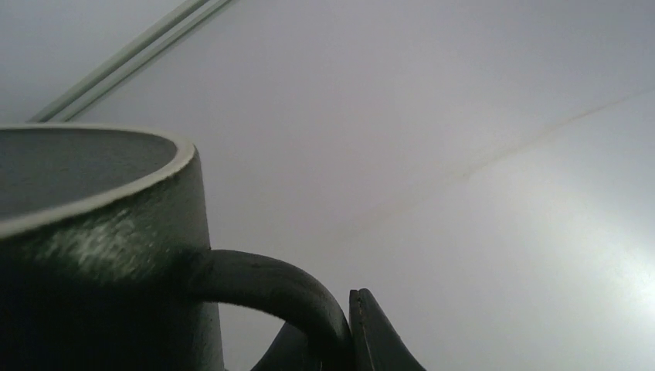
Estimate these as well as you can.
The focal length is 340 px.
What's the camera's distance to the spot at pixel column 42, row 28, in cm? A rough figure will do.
Looks like 41 cm.
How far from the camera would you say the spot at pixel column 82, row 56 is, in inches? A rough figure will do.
It's roughly 19 in from the lens.
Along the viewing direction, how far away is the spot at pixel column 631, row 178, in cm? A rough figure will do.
About 46 cm from the camera.
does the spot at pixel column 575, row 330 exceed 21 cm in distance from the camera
yes
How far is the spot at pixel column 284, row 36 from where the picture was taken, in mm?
Roughly 513 mm.
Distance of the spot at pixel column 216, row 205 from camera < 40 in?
yes
